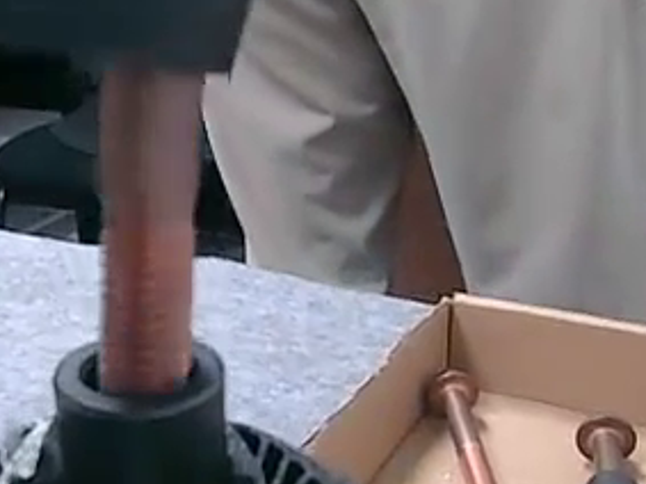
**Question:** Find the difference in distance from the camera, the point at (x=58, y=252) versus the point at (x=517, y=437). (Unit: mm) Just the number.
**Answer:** 190

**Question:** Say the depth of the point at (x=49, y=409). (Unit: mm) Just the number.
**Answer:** 433

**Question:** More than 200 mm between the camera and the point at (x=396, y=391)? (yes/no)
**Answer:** Yes

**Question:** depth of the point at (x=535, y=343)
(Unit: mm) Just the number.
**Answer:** 425

